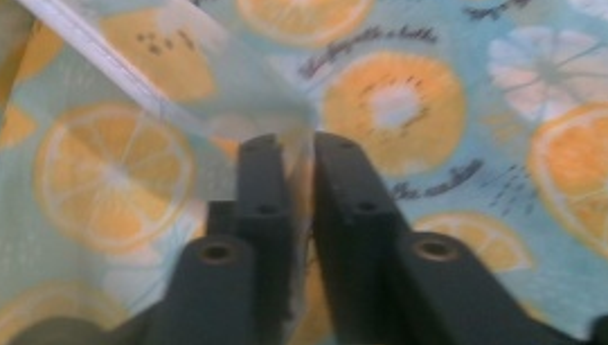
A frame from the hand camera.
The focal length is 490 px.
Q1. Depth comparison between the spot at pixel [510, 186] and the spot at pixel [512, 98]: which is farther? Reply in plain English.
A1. The spot at pixel [512, 98] is the more distant one.

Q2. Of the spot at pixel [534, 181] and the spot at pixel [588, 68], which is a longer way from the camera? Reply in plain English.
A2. The spot at pixel [588, 68] sits farther back.

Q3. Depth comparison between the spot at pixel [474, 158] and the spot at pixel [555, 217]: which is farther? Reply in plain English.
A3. The spot at pixel [474, 158] is more distant.

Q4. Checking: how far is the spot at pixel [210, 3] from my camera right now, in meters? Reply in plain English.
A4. 0.191 meters.

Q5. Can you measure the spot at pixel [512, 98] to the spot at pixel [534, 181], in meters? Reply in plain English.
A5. Roughly 0.037 meters.

